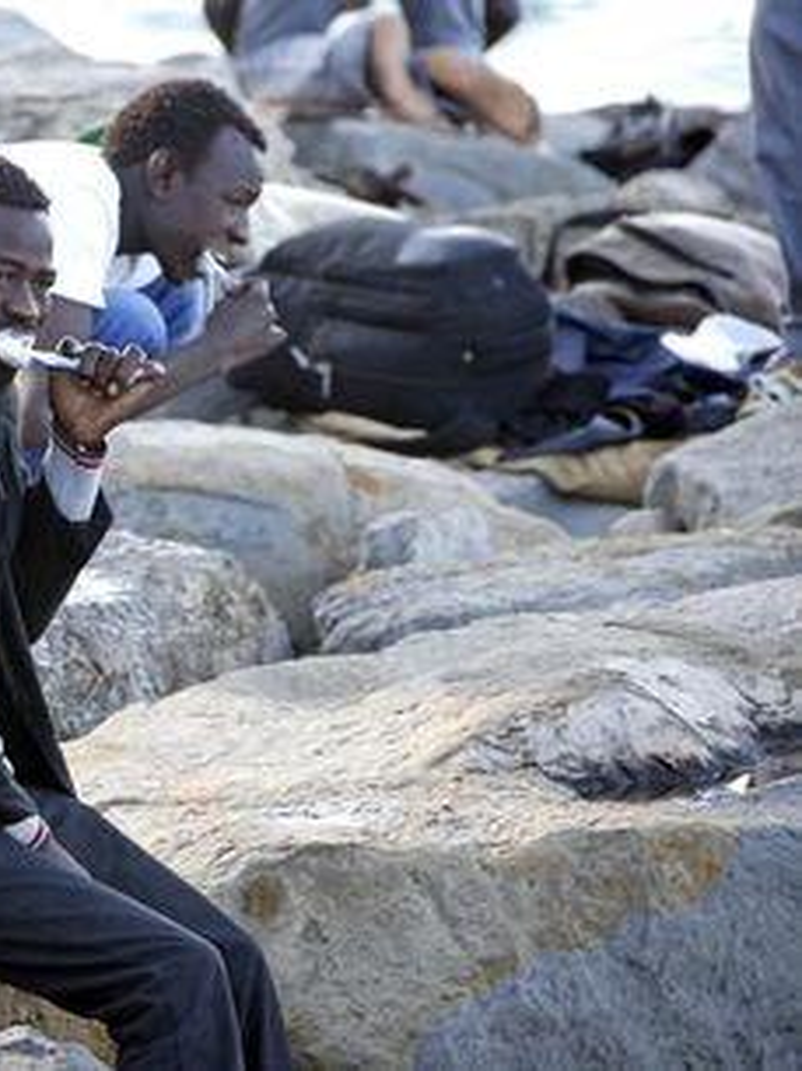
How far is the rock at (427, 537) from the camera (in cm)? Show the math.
Edge pixels: (359, 541), (496, 532)
Physical span ≈ 25.1 cm
Apparent span = √((496 - 359)² + (541 - 532)²) = 137 px
Focal length ≈ 7680 px
Distance from the camera = focal length · physical span / apparent span = 7680 · 25.1 / 137 = 1407.1 cm
